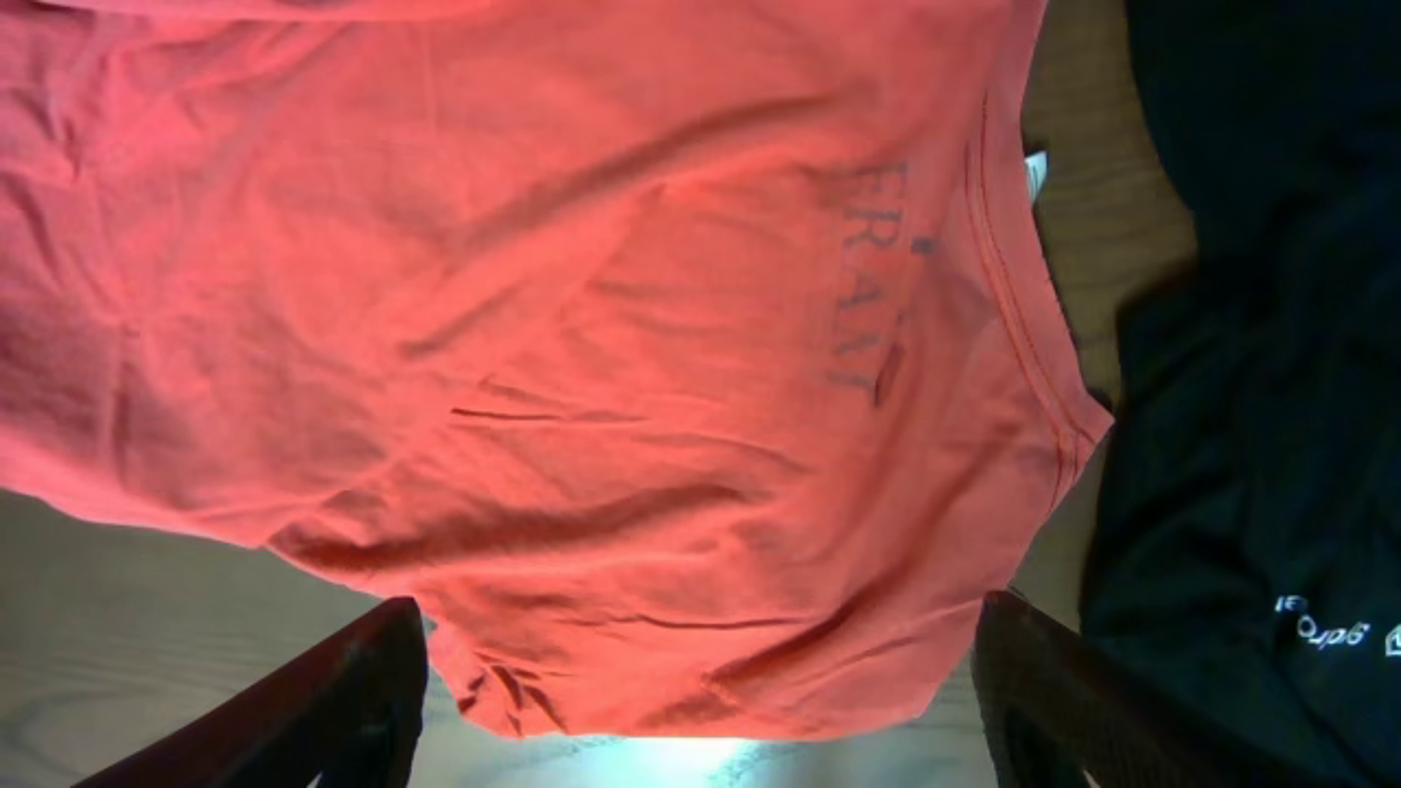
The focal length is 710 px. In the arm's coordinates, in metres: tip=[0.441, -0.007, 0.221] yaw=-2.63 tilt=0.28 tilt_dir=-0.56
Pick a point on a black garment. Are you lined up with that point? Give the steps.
Black garment: at (1242, 572)
Going straight down, the gripper lands at: (766, 375)
Error right in the picture ~ 0.195 m
Error up in the picture ~ -0.070 m
Picture right, in the arm's axes = (cos(yaw), sin(yaw)) = (cos(-2.63), sin(-2.63)) = (-0.872, -0.490)
Picture up, in the arm's axes = (-sin(yaw), cos(yaw)) = (0.490, -0.872)
Move = error right * picture right + error up * picture up = 0.195 * (-0.872, -0.490) + (-0.070) * (0.490, -0.872) = (-0.204, -0.035) m
New position = tip + move = (0.441, -0.007) + (-0.204, -0.035) = (0.237, -0.042) m
Distance to move = sqrt((-0.204)**2 + (-0.035)**2) = 0.207 m
Lined up (within 0.02 m)? 0.207 >= 0.02, so no
